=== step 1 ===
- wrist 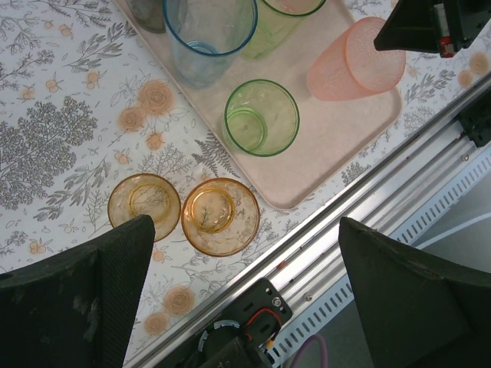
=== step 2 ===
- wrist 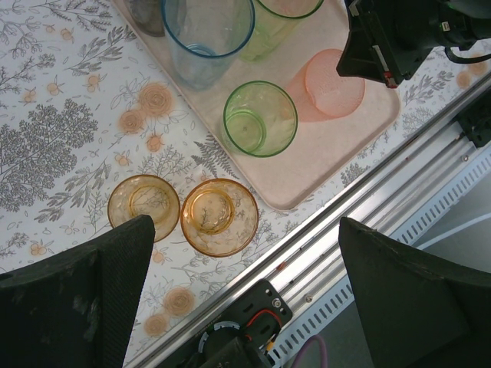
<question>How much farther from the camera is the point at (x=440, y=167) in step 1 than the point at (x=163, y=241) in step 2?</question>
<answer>96 mm</answer>
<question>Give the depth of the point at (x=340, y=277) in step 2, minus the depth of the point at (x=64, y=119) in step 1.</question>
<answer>87 mm</answer>
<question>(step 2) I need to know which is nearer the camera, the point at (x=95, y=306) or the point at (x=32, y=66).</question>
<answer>the point at (x=95, y=306)</answer>
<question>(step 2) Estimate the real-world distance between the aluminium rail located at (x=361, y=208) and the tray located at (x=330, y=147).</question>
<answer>roughly 106 mm</answer>
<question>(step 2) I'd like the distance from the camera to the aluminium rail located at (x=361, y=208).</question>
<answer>roughly 456 mm</answer>
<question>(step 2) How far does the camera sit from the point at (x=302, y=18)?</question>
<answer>roughly 283 mm</answer>
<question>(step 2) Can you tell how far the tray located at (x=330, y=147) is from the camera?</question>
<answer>roughly 441 mm</answer>
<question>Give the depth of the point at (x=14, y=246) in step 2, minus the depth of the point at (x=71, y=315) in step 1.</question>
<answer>273 mm</answer>
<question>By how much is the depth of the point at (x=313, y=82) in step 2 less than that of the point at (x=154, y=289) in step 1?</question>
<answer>60 mm</answer>
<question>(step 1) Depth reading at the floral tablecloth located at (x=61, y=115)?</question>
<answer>roughly 361 mm</answer>
